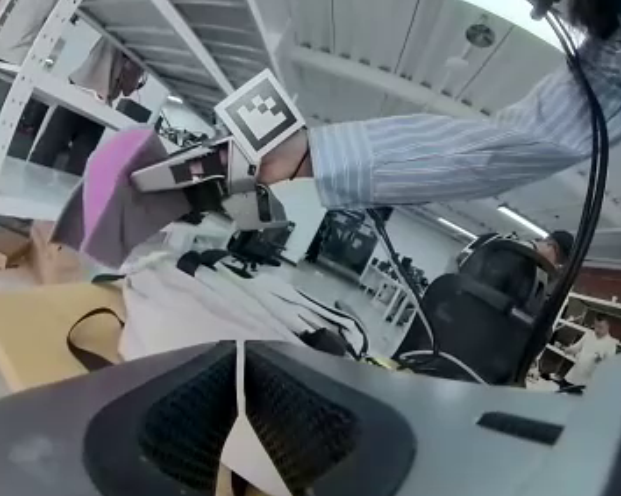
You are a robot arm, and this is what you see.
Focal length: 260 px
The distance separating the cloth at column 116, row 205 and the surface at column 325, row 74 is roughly 3.69 meters.
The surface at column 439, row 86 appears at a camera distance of 2.39 meters.
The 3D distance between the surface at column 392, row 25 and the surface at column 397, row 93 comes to 0.81 meters.
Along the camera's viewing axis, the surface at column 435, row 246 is 4.65 meters out.
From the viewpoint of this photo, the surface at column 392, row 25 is 1.97 meters away.
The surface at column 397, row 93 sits 2.70 meters from the camera.
